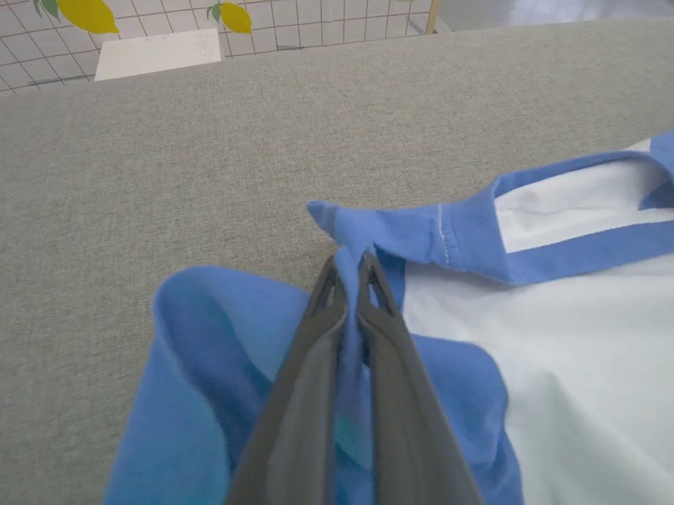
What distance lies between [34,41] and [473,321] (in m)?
0.882

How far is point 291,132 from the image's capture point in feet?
0.728

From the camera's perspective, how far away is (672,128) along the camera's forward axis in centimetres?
22.3

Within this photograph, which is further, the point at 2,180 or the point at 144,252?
the point at 2,180

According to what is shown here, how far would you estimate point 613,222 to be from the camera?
0.601ft

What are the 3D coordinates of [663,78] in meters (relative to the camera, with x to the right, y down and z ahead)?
(0.258, -0.137, 0.256)

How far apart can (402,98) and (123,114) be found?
0.639ft

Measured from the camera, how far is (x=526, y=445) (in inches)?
5.49

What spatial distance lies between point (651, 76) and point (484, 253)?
253mm

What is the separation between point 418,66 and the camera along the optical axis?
0.846ft

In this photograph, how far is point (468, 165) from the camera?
0.204m

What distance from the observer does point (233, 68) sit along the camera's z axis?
264 millimetres

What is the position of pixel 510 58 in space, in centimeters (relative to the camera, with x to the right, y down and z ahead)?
(13.7, -15.4, 26.5)

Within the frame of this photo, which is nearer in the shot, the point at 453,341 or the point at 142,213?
the point at 453,341

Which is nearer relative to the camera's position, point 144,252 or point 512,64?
point 144,252

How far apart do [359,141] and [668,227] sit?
17.9cm

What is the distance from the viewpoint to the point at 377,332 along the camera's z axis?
0.085 meters
